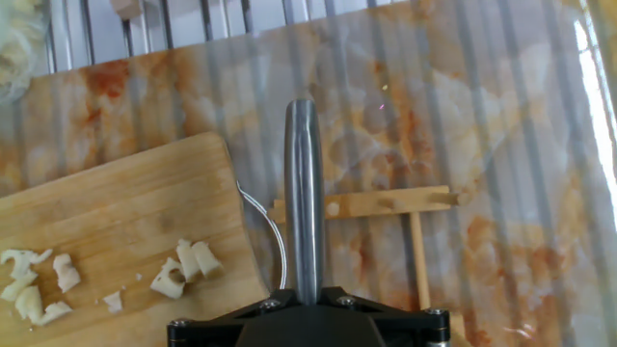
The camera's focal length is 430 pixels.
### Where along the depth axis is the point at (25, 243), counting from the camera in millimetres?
406mm

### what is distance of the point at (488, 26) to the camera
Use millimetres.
406mm

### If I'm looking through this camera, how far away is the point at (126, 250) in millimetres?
400mm

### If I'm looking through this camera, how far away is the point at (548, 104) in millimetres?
398mm

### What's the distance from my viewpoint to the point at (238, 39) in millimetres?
423mm

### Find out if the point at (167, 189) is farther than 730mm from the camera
no

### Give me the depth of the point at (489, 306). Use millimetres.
393mm

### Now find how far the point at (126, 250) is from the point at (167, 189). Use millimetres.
66mm

